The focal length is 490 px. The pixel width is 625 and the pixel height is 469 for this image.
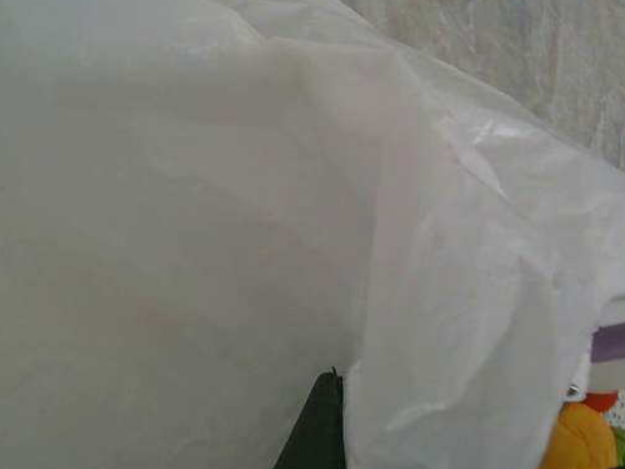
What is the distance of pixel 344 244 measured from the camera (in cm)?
26.4

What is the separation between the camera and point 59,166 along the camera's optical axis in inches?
8.94

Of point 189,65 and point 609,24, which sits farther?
point 609,24

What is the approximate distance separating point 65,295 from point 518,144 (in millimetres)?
228

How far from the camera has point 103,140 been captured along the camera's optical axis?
0.237 m

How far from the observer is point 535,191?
0.245 meters

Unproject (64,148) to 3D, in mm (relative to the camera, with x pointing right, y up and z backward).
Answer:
(-114, 40, -229)

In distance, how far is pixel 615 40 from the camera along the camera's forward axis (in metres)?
0.479

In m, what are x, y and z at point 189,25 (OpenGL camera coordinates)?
(-0.063, 0.107, -0.251)

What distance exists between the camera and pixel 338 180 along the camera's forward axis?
0.887 ft

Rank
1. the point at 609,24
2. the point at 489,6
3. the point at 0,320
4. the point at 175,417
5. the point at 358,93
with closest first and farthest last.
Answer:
the point at 0,320, the point at 175,417, the point at 358,93, the point at 489,6, the point at 609,24

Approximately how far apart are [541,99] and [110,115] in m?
0.338

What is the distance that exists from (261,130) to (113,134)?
0.075m

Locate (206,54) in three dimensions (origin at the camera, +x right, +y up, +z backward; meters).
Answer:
(-0.054, 0.093, -0.254)

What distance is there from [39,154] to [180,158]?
0.062 m

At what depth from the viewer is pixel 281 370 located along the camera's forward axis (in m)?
0.244

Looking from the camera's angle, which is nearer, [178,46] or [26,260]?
[26,260]

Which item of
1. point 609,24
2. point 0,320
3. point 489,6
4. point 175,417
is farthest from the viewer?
point 609,24

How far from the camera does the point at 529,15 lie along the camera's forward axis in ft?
1.357

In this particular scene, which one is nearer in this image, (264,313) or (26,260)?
(26,260)

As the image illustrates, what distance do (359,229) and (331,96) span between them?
0.243 ft

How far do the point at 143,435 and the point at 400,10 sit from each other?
1.004ft

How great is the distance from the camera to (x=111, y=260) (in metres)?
0.229
